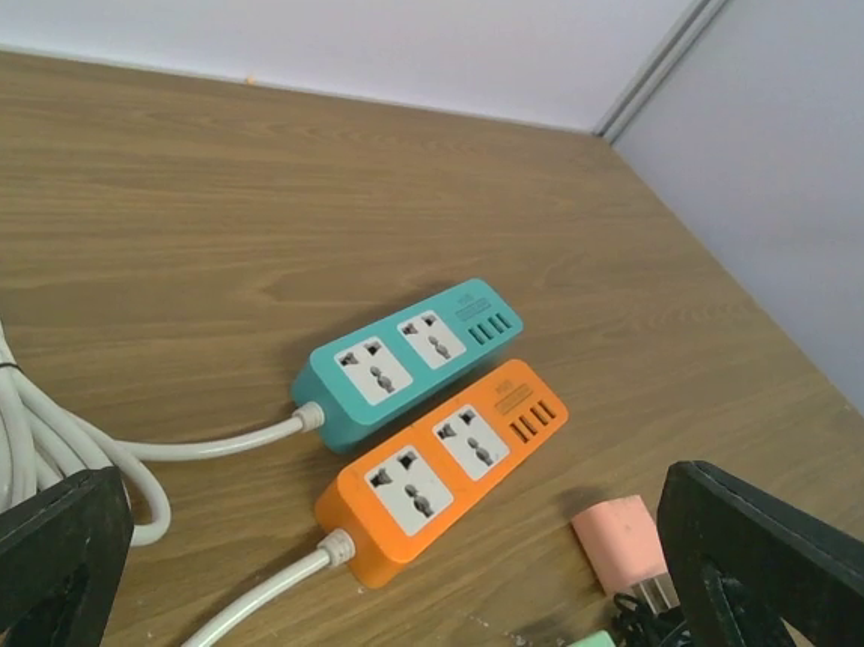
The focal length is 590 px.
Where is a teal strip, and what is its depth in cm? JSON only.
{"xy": [410, 358], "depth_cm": 32.6}
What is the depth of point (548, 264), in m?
0.517
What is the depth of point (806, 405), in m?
0.547
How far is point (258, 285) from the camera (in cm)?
35.7
